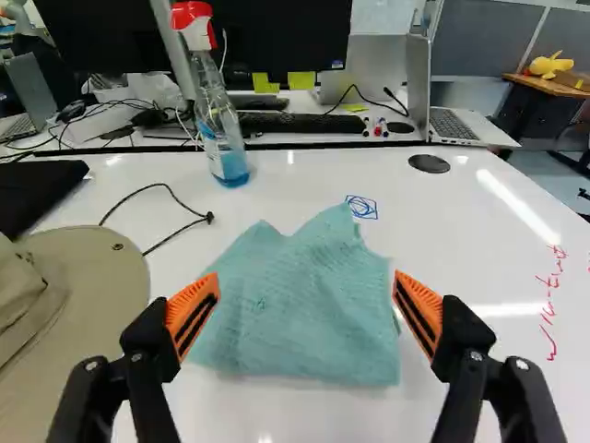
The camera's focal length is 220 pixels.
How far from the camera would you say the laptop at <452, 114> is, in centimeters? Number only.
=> 71.4
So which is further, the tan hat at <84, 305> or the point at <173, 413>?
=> tan hat at <84, 305>
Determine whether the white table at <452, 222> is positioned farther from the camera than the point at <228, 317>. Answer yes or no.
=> Yes.
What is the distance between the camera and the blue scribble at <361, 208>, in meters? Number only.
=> 0.388
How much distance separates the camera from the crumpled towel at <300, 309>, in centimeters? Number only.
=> 22.0
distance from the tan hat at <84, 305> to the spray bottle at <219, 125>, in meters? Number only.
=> 0.293
